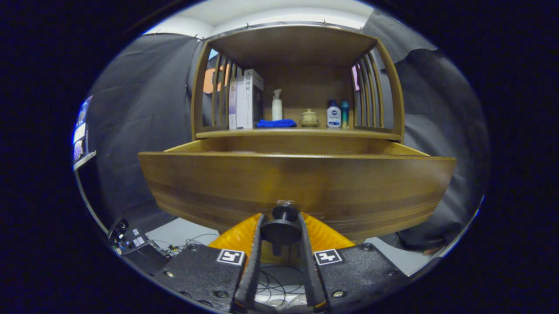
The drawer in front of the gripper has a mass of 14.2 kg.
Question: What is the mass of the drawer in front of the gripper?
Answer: 14.2 kg

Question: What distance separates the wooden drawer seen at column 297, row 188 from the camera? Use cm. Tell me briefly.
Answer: Somewhere near 12.8 centimeters.

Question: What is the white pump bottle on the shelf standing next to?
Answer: The white pump bottle is standing next to a folded blue cloth.

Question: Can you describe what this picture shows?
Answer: A fisheye view shows a gripper in front of an open drawer, with a shelf above holding boxes, bottles, a blue item and a small jar.

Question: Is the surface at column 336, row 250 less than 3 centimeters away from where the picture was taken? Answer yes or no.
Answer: no

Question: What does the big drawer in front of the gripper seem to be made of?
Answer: Wood

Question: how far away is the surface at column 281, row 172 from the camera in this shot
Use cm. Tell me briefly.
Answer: The surface at column 281, row 172 sits about 12.5 centimeters away.

